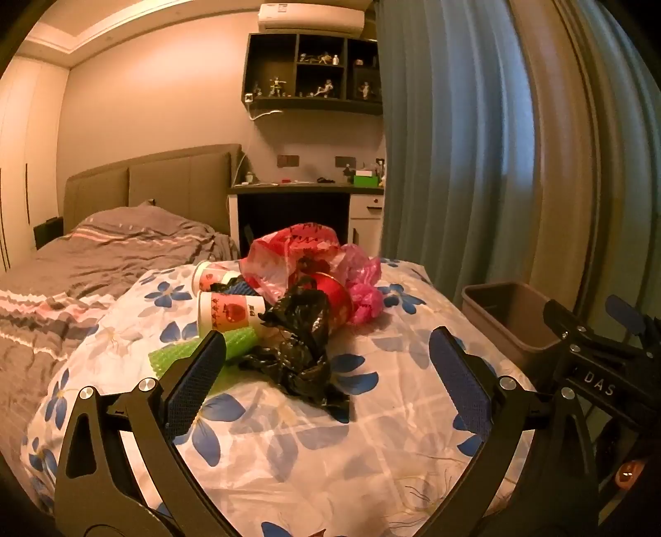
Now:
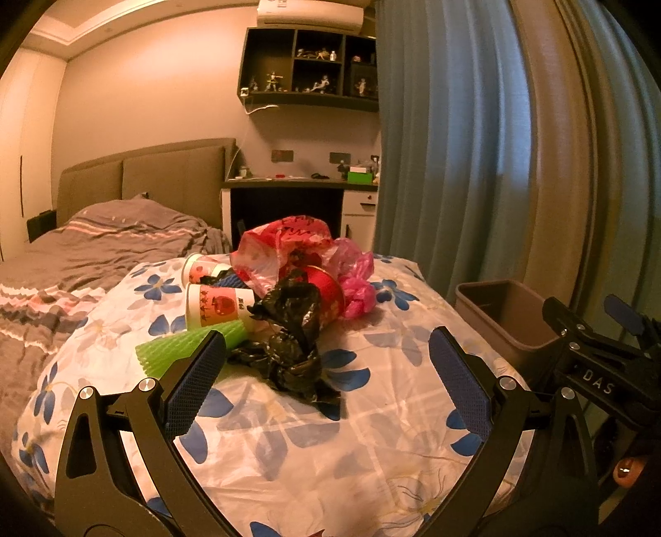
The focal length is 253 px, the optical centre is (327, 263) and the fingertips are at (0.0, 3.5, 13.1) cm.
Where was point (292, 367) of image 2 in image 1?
[302, 372]
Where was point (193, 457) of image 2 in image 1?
[206, 460]
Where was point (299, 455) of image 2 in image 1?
[309, 457]
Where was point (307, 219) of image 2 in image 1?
[315, 227]
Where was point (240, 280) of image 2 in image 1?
[250, 287]
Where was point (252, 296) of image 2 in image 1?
[263, 303]
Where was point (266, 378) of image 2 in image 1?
[277, 383]
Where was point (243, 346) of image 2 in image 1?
[254, 352]
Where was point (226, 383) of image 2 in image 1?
[237, 388]
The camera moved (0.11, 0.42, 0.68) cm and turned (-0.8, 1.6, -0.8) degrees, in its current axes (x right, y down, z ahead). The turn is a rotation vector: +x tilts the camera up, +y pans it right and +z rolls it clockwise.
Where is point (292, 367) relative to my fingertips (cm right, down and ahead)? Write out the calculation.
In image 1: (302, 372)
Lens distortion: small
With the camera's turn undone = (302, 372) rotated by (0.8, -1.6, 0.8) degrees = (294, 368)
Parallax in x = 294 − 292 = 2 px, too small to triangulate
Depth by eye ≈ 22.6 cm
Right of the camera ≈ -3.4 cm
Down from the camera ≈ 9.9 cm
From the fingertips = (right, down, depth) − fingertips = (-3.4, 9.9, 22.6) − (0.0, 3.5, 13.1) = (-3.4, 6.4, 9.5) cm
Between the fingers? no
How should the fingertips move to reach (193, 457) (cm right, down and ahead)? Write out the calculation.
In image 1: (206, 460)
Lens distortion: too large to triangulate
Depth by eye ≈ 14.2 cm
Right of the camera ≈ -11.3 cm
Down from the camera ≈ 16.4 cm
From the fingertips = (right, down, depth) − fingertips = (-11.3, 16.4, 14.2) − (0.0, 3.5, 13.1) = (-11.3, 12.9, 1.1) cm
Between the fingers? no
